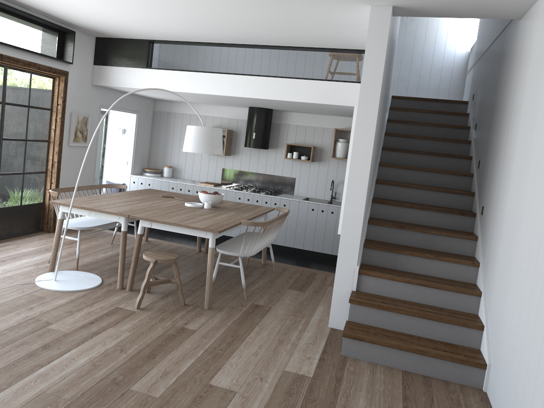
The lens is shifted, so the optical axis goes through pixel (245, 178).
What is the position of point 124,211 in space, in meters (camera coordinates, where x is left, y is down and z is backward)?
(1.19, 0.33, -4.66)

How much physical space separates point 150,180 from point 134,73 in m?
2.15

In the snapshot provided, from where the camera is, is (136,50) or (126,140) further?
(126,140)

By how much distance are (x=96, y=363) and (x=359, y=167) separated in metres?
2.58

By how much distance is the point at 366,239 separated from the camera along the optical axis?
4638 mm

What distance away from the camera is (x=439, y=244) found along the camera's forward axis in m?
4.45

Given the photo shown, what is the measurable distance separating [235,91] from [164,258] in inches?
112

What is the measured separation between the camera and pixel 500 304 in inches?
130

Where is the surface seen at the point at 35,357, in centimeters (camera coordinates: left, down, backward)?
(139, 119, -312)

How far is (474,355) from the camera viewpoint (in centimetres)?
349

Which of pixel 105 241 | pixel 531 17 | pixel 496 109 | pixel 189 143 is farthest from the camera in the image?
pixel 105 241

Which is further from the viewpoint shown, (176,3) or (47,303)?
(176,3)

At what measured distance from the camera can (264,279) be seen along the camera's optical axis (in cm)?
548

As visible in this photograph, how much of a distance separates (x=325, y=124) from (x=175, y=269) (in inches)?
171

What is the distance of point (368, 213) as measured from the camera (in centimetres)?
466

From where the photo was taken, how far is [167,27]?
18.8 feet

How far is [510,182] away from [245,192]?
462 centimetres

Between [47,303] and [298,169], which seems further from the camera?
[298,169]

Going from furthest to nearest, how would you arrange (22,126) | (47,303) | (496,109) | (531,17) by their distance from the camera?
(22,126) → (496,109) → (47,303) → (531,17)

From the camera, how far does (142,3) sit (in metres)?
4.79

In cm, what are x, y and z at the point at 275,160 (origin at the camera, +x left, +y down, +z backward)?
(-53, -31, -809)

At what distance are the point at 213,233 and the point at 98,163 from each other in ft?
15.5

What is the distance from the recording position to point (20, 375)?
2878 millimetres
